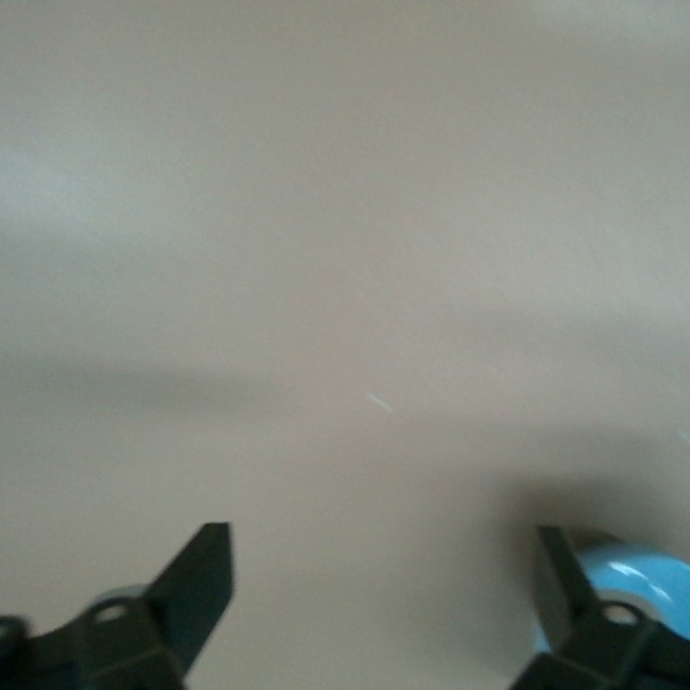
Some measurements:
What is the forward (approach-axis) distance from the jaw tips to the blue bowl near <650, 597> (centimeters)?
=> roughly 22.8 cm
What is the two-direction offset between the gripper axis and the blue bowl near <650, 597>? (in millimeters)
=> right: 180 mm, down: 138 mm
